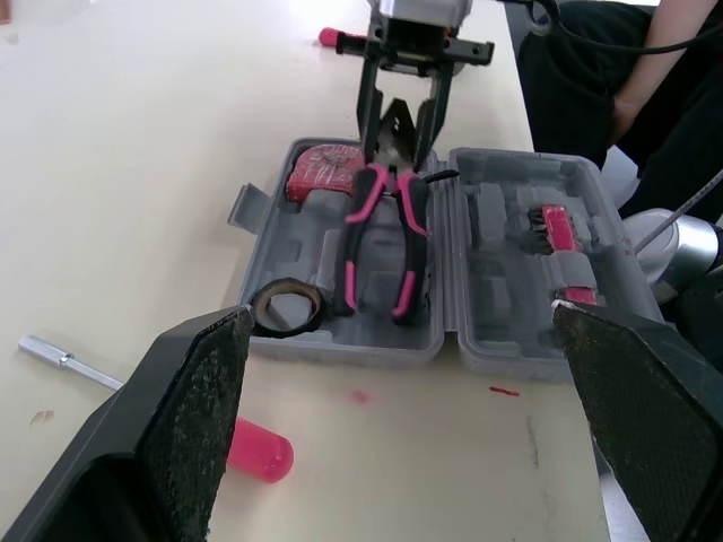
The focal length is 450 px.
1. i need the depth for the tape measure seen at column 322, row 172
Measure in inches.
12.3 in
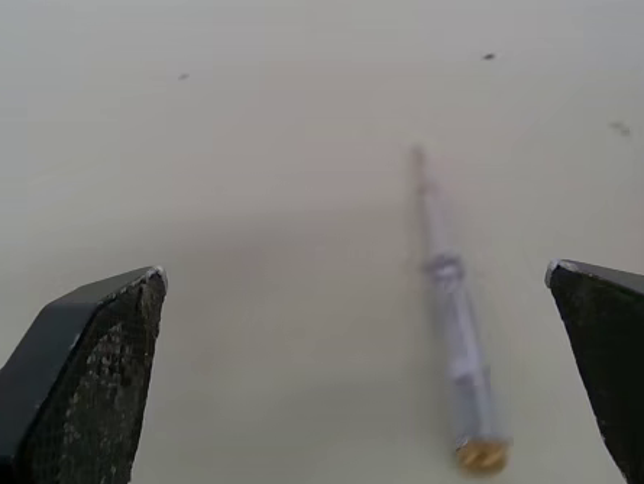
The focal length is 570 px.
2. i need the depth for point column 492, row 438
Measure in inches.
5.3 in
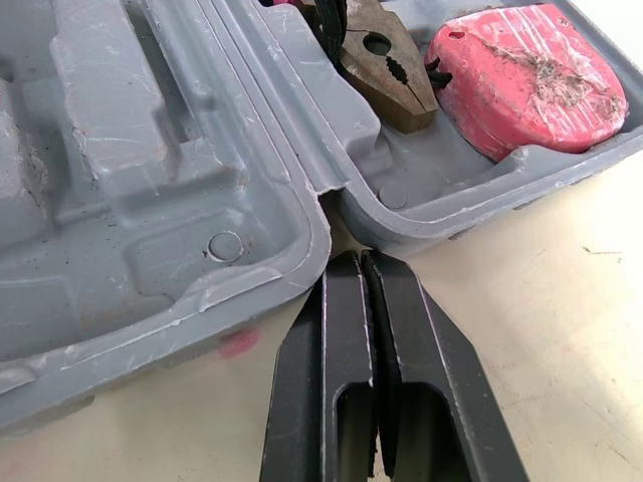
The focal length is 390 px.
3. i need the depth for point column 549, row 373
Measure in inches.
4.2 in
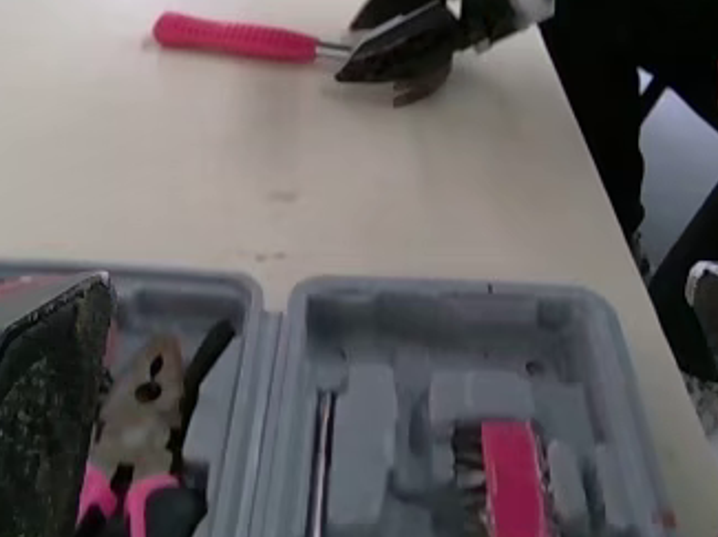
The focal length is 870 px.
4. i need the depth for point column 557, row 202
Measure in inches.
15.3 in
